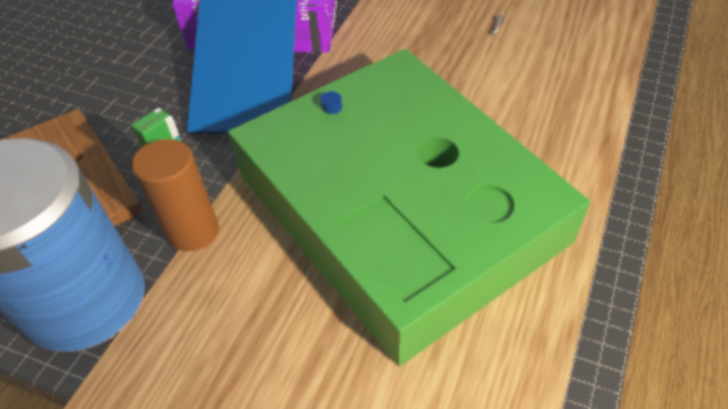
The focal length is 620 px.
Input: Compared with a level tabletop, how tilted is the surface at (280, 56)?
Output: 23 deg.
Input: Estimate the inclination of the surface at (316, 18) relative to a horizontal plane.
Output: 90 deg.
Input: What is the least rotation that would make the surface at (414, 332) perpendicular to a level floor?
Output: 1 deg.
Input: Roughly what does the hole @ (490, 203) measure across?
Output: 0.03 metres.
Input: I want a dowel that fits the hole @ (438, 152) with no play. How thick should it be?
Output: 0.03 metres.
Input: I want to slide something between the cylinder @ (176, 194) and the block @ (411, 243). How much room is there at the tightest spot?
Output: 0.03 metres.
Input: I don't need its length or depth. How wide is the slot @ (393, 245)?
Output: 0.04 metres.
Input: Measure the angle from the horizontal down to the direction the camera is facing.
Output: 50 deg.
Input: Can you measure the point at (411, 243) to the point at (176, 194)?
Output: 0.14 metres.
